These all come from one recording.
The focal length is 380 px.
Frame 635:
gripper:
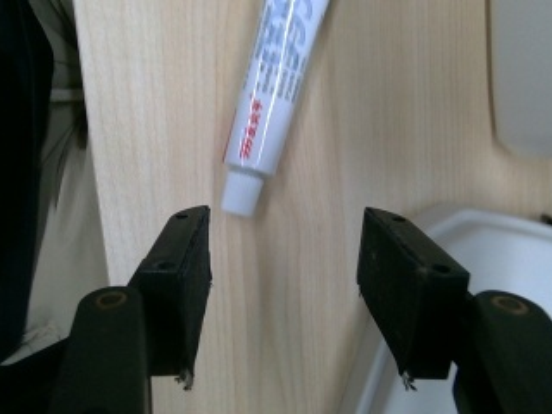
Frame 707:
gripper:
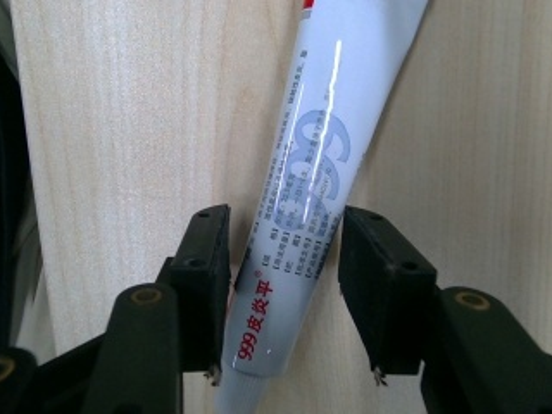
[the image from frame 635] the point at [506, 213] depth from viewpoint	17.6 cm
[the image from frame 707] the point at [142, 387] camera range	4.8 cm
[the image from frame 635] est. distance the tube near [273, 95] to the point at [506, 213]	11.8 cm
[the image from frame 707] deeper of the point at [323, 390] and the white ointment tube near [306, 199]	The point at [323, 390]
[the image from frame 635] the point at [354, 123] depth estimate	16.4 cm
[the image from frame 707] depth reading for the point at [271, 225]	10.0 cm
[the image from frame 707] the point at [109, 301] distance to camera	11.8 cm
